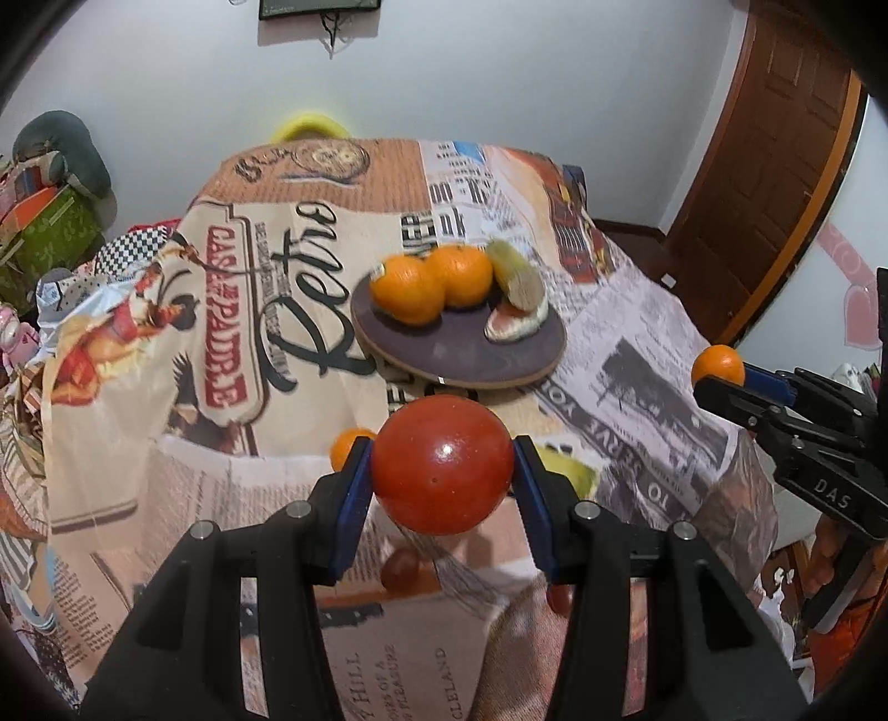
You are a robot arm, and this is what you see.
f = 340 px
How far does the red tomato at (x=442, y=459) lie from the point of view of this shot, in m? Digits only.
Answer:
0.095
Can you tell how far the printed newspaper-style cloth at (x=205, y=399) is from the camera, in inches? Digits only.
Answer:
8.1
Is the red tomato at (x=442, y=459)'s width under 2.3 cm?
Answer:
No.
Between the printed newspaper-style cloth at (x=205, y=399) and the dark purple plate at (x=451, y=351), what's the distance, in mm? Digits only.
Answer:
200
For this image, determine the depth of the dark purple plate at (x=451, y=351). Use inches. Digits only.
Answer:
11.0
